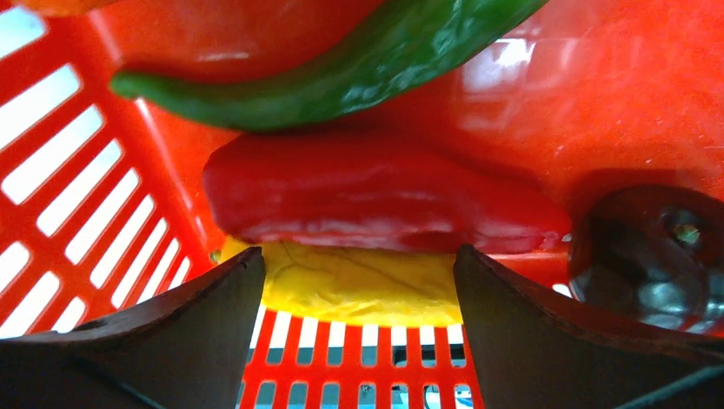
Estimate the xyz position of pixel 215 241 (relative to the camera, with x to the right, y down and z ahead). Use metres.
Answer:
(-0.076, 0.020, 0.196)

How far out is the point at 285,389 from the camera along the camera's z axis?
0.168 m

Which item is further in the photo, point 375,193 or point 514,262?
point 514,262

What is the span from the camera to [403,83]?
0.352 feet

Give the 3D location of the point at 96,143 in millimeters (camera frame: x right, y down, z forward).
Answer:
(-94, -21, 132)

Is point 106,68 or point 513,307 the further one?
point 106,68

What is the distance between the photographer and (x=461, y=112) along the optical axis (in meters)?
0.141

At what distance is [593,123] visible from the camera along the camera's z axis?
5.63 inches

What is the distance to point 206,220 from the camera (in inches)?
7.33

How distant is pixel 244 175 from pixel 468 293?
8.4 cm

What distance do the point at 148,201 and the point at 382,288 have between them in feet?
0.350

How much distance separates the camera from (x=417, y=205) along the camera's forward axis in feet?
0.434

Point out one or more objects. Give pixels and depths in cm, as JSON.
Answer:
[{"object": "green pepper", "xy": [341, 73], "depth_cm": 11.0}]

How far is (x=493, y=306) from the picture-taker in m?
0.103

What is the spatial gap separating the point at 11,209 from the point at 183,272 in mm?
93

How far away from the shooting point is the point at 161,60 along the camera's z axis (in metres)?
0.131

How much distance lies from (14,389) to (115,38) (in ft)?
0.396

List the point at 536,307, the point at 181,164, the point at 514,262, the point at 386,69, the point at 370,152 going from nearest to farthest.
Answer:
the point at 536,307, the point at 386,69, the point at 370,152, the point at 181,164, the point at 514,262
